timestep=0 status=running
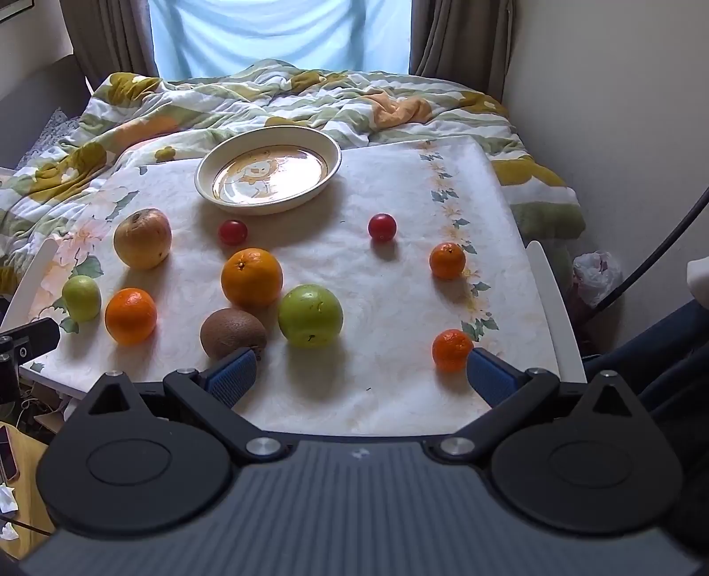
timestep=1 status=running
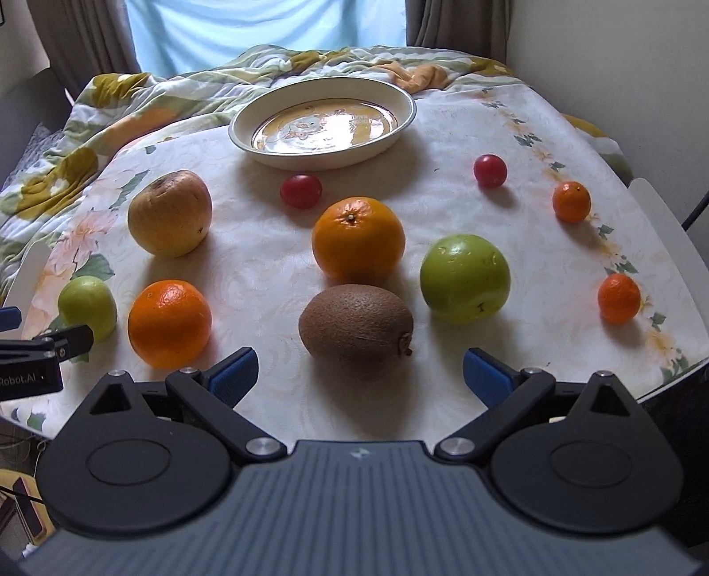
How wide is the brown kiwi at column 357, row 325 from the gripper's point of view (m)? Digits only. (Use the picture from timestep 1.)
0.059
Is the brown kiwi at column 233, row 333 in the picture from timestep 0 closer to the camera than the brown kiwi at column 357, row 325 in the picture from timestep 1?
Nope.
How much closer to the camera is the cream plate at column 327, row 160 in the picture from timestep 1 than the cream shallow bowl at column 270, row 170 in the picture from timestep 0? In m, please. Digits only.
0.167
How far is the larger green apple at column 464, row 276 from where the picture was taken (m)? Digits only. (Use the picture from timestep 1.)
0.164
